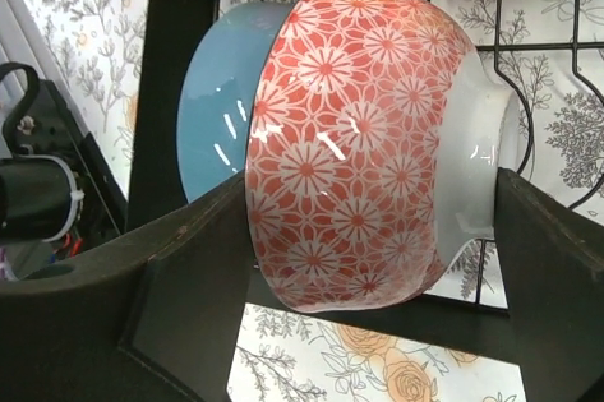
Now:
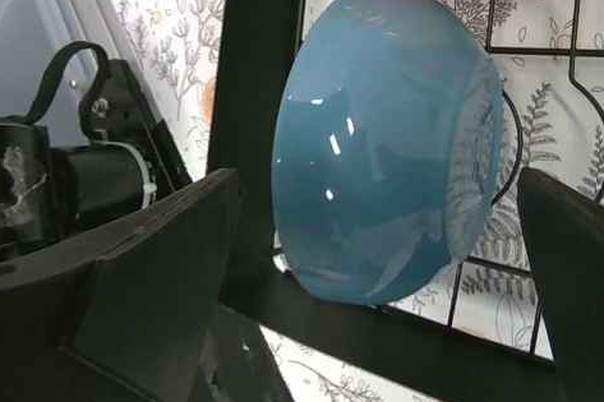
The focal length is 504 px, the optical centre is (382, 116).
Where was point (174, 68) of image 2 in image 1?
[100, 84]
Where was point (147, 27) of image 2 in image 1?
[73, 48]
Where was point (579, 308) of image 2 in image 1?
on the gripper
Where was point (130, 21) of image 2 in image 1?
[56, 43]
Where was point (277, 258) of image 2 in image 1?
hidden
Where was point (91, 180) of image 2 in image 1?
[19, 188]
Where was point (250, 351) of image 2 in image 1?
hidden
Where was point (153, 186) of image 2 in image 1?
[81, 194]
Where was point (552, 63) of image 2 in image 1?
hidden
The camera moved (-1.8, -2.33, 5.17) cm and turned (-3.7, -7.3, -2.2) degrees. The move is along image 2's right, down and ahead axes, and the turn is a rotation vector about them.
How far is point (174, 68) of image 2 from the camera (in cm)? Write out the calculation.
Match in image 1: (100, 84)
Lens distortion: small
Corrected for the turn = (100, 84) rotated by (3.7, 7.3, 2.2) degrees = (180, 45)
Parallax in y = 45 - 68 = -23 px
Pixels from centre = 45 - 116 = -71 px
Depth = (focal length × move down - pixels from centre × move ahead) / parallax = (504 × (-2.33) - (-71) × 5.17) / (-23) = (-1174.32 - (-367.07)) / (-23) = -807.25 / (-23) = 35.1 cm
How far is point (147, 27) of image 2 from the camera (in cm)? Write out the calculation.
Match in image 1: (73, 48)
Lens distortion: small
Corrected for the turn = (73, 48) rotated by (3.7, 7.3, 2.2) degrees = (156, 10)
Parallax in y = 10 - 27 = -17 px
Pixels from centre = 10 - 116 = -106 px
Depth = (focal length × move down - pixels from centre × move ahead) / parallax = (504 × (-2.33) - (-106) × 5.17) / (-17) = (-1174.32 - (-548.02)) / (-17) = -626.3 / (-17) = 36.8 cm
